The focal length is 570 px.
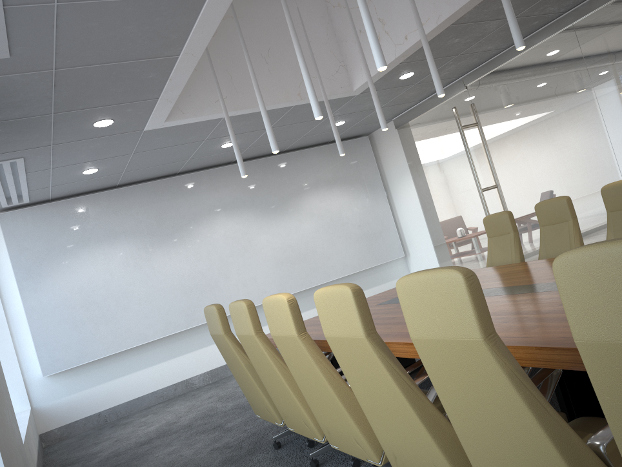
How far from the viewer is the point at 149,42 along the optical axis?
442 centimetres

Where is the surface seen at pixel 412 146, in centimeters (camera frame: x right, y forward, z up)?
(184, 1031, 158)

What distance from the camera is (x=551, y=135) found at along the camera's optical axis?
7.68 metres

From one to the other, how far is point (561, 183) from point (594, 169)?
0.54 m

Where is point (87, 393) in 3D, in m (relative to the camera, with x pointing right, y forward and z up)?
(-3.38, 8.70, -2.41)

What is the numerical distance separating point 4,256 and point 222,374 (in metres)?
3.82

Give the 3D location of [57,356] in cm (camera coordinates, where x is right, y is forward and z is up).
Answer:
(-371, 842, -179)

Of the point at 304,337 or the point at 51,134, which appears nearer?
the point at 304,337

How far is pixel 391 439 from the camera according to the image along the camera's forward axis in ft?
9.87

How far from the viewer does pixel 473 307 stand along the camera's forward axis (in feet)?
6.39

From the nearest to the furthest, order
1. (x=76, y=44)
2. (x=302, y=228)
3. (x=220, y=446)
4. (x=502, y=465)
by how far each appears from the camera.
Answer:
1. (x=502, y=465)
2. (x=76, y=44)
3. (x=220, y=446)
4. (x=302, y=228)

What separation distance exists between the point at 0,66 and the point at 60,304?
5207 millimetres

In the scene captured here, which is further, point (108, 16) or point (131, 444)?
point (131, 444)

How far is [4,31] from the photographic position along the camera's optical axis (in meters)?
3.64

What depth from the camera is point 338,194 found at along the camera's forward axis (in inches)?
425

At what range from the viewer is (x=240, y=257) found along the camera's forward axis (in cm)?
981

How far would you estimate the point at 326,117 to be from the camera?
8.79 meters

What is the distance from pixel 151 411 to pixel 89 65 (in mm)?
5731

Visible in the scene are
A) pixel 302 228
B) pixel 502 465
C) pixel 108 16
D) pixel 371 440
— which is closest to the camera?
pixel 502 465

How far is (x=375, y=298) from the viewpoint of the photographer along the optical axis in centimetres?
635

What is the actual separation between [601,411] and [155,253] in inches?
284

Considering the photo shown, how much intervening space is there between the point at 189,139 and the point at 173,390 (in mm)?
4120
